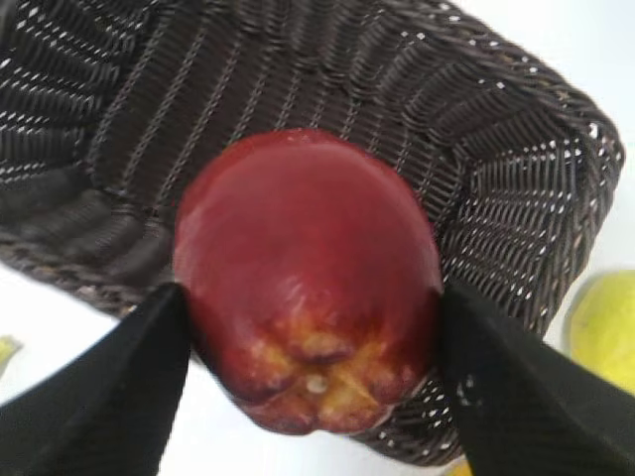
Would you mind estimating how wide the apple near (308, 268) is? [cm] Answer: Best guess: 6.0cm.
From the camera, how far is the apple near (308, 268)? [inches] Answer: It's roughly 3.8in from the lens.
